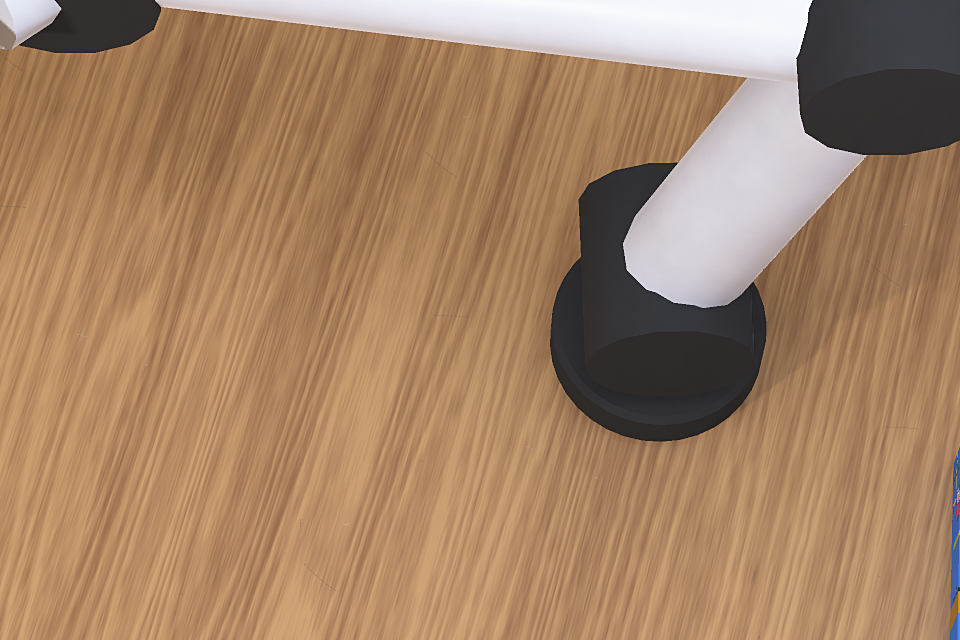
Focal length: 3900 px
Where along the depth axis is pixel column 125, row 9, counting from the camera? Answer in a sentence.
Pixel column 125, row 9 sits 7.1 feet from the camera.

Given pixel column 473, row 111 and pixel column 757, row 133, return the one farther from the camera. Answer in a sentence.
Of the two, pixel column 473, row 111 and pixel column 757, row 133, the farther is pixel column 473, row 111.

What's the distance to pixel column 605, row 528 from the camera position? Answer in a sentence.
The distance between the camera and pixel column 605, row 528 comes out to 7.7 feet.

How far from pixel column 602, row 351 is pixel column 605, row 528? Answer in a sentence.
Pixel column 605, row 528 and pixel column 602, row 351 sit about 0.4 feet from each other.

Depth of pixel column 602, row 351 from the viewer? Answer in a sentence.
The distance between the lens and pixel column 602, row 351 is 7.4 feet.

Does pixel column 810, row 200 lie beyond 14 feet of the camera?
no

